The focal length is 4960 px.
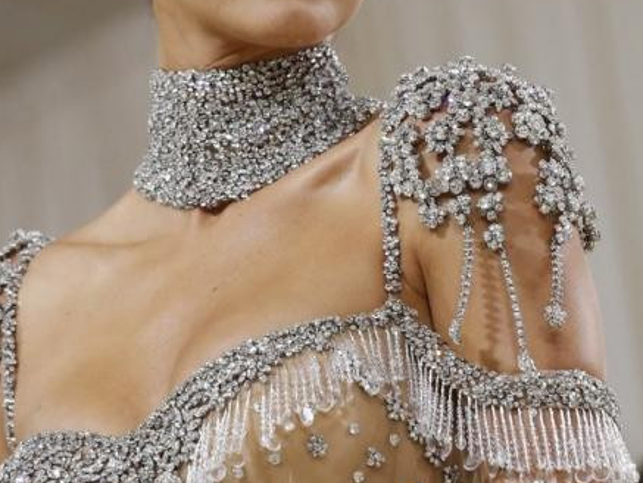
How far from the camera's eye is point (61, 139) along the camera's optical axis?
20.1 metres

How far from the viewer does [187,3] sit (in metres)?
4.27

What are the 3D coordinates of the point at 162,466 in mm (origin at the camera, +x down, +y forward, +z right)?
(177, 3921, -126)

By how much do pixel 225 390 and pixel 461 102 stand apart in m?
0.29

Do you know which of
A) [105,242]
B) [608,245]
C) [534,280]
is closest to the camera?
[534,280]

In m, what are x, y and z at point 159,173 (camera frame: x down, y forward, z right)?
(-0.06, 4.40, -0.14)

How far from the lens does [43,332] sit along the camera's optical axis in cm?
444

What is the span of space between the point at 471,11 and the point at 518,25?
0.36m

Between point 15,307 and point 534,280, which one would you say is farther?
point 15,307

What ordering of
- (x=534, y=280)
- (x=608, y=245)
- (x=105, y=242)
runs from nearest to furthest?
(x=534, y=280)
(x=105, y=242)
(x=608, y=245)

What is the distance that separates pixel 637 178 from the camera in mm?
15804

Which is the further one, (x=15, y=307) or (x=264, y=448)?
(x=15, y=307)

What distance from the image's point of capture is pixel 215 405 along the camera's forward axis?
3857 mm

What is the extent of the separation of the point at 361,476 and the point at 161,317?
39cm

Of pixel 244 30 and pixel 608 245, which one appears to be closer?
pixel 244 30

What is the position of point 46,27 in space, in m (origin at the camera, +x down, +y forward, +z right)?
(-0.84, 19.54, -1.09)

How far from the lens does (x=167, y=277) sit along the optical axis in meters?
4.21

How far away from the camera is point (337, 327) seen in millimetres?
3844

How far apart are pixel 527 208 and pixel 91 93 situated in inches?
632

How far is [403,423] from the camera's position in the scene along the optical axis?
3828 mm

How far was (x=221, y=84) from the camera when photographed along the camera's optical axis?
431 centimetres

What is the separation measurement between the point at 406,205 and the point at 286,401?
0.19 meters

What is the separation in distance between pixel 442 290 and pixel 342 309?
96mm
